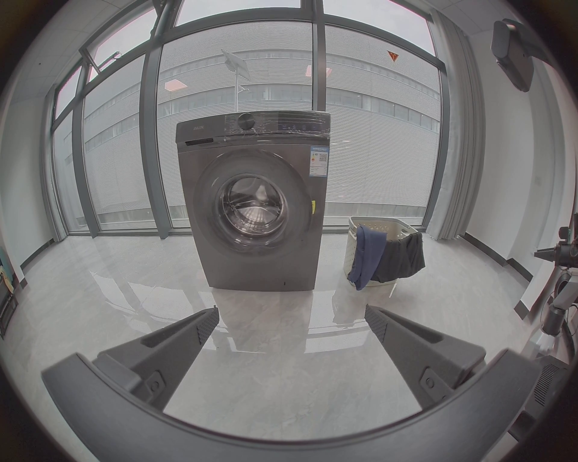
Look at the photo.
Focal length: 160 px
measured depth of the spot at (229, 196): 59.3 centimeters
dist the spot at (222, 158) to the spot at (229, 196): 15.1 centimeters
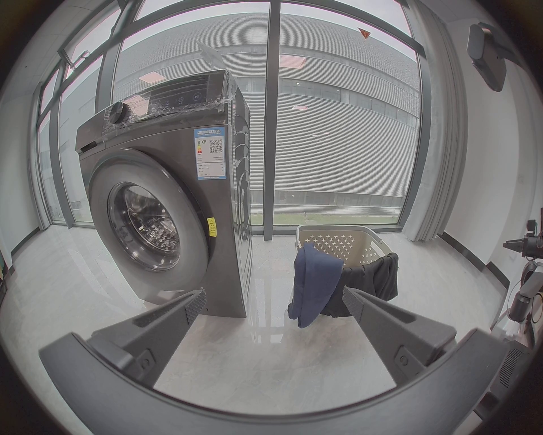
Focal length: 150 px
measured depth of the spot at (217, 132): 26.1 centimeters
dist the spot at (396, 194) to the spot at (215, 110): 168.9 centimeters
